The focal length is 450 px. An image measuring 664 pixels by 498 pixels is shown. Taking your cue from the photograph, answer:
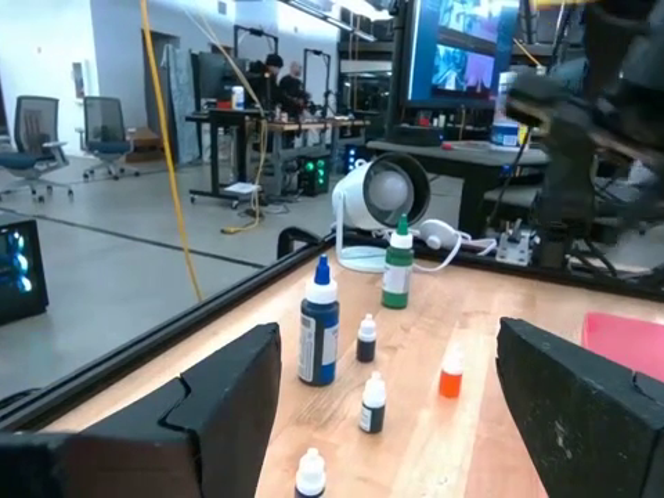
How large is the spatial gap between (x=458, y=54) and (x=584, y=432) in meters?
1.342

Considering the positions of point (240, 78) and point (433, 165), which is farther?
point (240, 78)

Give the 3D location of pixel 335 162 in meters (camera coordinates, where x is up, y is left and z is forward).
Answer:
(0.830, -0.037, 4.315)

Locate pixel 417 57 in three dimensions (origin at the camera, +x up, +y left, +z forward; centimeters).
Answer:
(47.8, -21.3, 111.2)

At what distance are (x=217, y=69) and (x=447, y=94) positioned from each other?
279.1cm

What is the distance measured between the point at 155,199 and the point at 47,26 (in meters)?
2.210

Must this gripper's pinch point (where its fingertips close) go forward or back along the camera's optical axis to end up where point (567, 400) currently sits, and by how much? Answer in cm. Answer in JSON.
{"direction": "back", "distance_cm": 3.4}

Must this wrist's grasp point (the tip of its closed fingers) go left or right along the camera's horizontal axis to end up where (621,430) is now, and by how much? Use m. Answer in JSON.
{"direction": "right", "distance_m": 0.029}

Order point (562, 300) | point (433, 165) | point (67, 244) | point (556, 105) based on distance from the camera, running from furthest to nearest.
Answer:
point (67, 244), point (433, 165), point (562, 300), point (556, 105)

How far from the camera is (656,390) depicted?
6.6 centimetres

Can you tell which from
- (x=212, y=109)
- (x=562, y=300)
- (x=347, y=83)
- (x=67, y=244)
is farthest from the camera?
(x=347, y=83)

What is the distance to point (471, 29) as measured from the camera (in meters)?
1.279

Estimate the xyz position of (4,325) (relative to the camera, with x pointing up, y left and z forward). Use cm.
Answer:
(-31.8, 135.2, 186.9)

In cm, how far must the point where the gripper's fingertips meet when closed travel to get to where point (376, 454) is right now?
24.9

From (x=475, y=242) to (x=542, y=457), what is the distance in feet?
2.328

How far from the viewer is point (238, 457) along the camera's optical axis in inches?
3.00

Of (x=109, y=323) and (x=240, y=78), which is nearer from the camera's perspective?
(x=109, y=323)

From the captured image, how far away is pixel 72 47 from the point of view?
4.500 m

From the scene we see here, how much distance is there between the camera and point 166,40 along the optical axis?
4.568 m

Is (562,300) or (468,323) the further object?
(562,300)

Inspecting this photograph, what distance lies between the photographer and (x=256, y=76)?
3.536m

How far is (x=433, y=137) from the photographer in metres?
1.152

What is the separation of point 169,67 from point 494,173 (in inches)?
166.75

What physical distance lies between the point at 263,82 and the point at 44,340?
2.501m

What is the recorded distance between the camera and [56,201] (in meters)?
3.746

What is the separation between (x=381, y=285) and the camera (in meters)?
0.633

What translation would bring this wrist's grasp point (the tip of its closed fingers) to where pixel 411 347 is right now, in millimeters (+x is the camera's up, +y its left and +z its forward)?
(-85, -72, 363)
